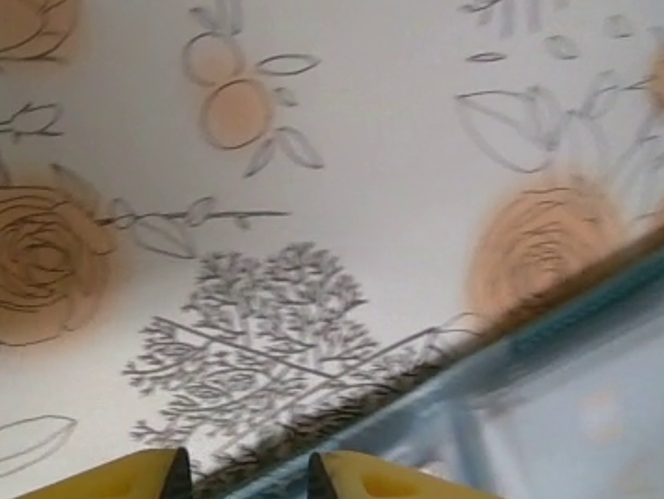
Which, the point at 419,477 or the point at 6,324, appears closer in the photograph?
the point at 419,477

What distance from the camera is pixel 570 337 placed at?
156 mm

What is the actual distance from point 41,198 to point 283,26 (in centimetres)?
5.0

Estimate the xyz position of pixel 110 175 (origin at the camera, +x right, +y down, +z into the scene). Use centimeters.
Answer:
(-3.6, -1.2, 11.5)

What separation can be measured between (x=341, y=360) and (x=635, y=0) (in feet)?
0.320

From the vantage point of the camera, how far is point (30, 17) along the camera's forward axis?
4.12 inches

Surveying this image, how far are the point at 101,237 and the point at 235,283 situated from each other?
2.5 cm

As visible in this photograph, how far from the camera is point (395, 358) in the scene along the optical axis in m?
0.147

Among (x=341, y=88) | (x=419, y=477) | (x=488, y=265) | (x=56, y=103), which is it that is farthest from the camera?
(x=488, y=265)

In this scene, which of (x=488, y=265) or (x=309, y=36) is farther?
(x=488, y=265)

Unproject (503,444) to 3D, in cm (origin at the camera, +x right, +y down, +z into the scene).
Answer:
(3.3, 3.8, 14.7)

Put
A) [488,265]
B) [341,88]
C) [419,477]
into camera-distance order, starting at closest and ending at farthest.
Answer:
1. [419,477]
2. [341,88]
3. [488,265]

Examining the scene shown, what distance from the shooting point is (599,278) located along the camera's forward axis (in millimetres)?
168

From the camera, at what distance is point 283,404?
137 millimetres

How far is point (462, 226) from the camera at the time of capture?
0.487 ft

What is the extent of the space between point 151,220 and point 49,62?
0.030m

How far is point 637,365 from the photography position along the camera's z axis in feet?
0.517

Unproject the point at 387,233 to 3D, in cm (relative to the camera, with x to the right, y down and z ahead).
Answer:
(1.0, -0.3, 14.1)

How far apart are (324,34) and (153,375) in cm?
6.7

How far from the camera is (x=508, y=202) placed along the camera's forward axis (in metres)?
0.152

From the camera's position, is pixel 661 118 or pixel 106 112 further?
pixel 661 118

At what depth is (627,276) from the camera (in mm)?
167
